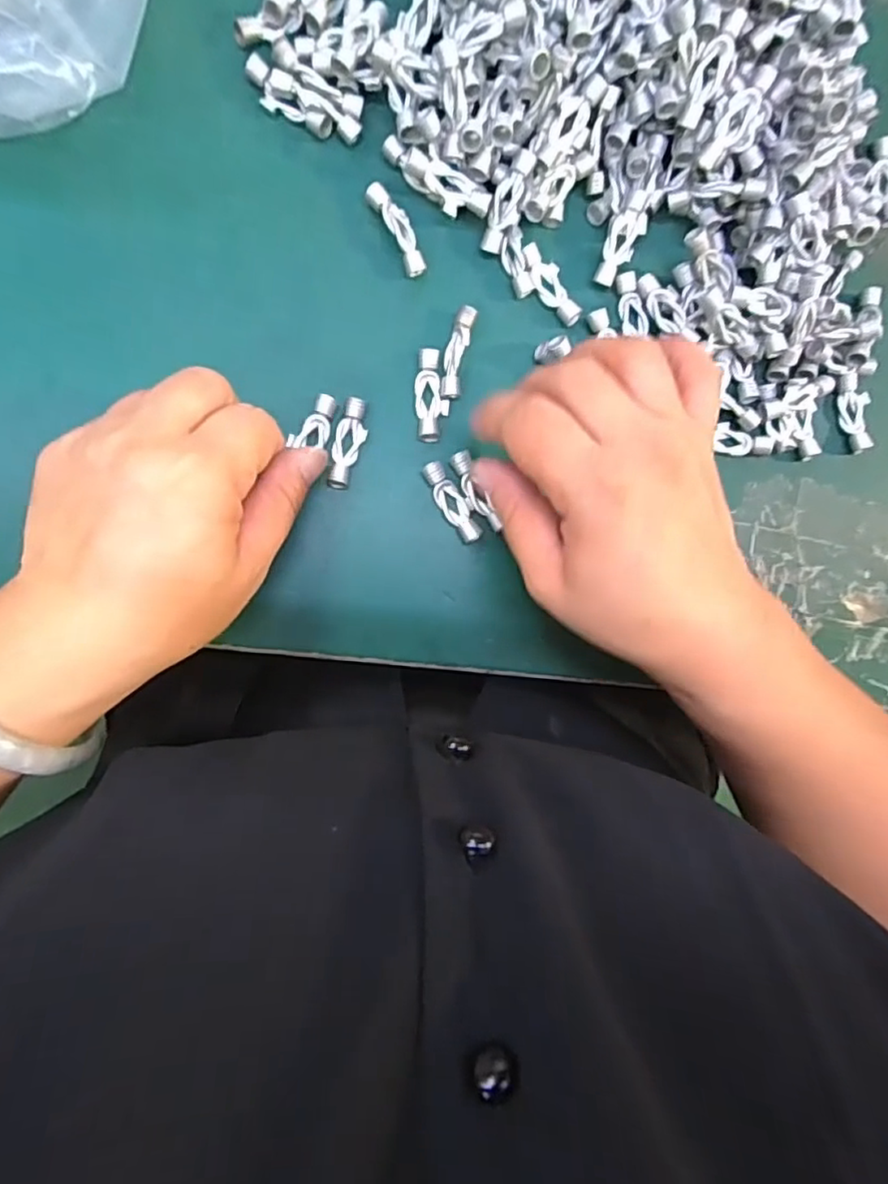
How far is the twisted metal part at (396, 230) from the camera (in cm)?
25.9
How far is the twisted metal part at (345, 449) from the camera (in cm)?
26.0
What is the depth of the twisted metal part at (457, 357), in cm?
26.3
